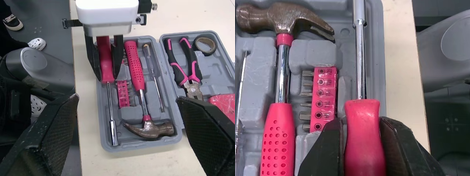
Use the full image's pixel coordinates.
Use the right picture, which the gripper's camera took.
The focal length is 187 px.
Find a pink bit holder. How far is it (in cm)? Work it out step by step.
Pixel: (322, 98)
Endpoints: (312, 98), (336, 100)
Span in the image = sqrt((336 - 312)**2 + (100 - 98)**2) = 24 px
Actual span ~ 1.6 cm
Distance = focal length * actual span / span in the image = 187 * 1.6 / 24 = 12.5 cm
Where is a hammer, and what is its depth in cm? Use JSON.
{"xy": [280, 87], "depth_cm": 13.0}
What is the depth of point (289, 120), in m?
0.124
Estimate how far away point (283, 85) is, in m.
0.131
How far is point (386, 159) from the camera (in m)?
0.079
